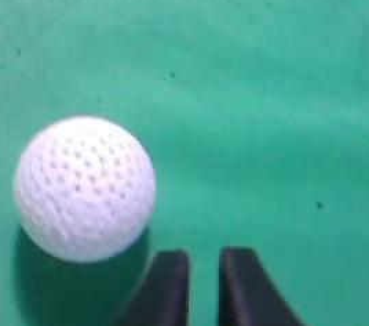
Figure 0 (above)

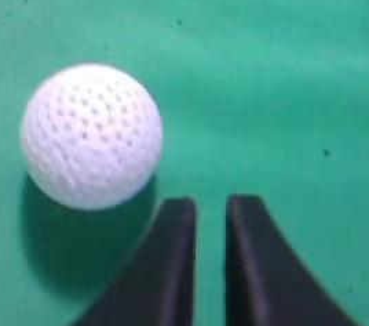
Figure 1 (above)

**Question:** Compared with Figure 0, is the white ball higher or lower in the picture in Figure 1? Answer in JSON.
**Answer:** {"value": "higher"}

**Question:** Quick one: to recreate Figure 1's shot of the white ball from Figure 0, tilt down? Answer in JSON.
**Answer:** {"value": "yes"}

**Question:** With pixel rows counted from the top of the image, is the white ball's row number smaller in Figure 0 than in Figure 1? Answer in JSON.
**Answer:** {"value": "no"}

